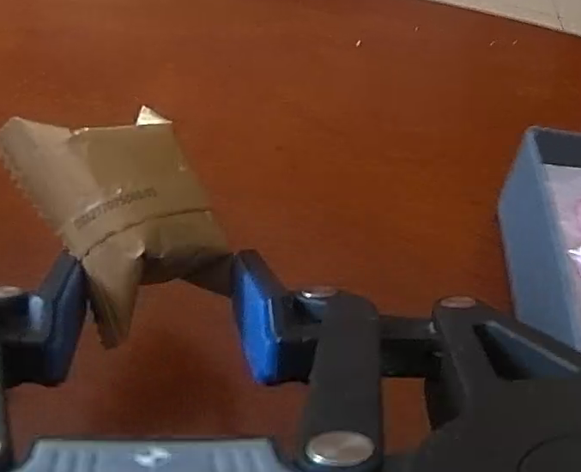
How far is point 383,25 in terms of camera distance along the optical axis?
0.354 metres

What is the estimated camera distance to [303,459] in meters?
0.066

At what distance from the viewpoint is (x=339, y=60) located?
1.067ft

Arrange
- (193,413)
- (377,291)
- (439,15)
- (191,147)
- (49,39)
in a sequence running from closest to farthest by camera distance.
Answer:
(193,413)
(377,291)
(191,147)
(49,39)
(439,15)

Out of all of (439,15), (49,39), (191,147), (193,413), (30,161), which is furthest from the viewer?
(439,15)

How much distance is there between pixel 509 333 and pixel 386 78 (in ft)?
0.822

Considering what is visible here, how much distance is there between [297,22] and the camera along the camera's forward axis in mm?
346

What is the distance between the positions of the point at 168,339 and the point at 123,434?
3.8 centimetres

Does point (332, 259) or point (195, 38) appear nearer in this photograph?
point (332, 259)

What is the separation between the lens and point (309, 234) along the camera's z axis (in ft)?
0.807

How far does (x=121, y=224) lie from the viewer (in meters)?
0.122

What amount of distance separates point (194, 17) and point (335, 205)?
0.508 ft

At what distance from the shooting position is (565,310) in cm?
18.5

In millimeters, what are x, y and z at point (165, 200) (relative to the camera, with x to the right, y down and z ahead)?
(-26, -7, 132)

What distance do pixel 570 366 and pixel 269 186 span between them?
7.45 inches

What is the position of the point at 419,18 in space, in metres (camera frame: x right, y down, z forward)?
(0.081, -0.126, 0.364)

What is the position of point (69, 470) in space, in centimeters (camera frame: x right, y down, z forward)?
(-2.1, 2.5, 6.0)

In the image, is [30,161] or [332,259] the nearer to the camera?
[30,161]

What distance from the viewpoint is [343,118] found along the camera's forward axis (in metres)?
0.294

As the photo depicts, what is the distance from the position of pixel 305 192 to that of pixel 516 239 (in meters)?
0.087

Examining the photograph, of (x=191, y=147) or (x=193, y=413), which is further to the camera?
(x=191, y=147)

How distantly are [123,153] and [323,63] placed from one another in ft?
0.700

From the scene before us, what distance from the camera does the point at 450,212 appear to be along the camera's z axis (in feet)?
0.860
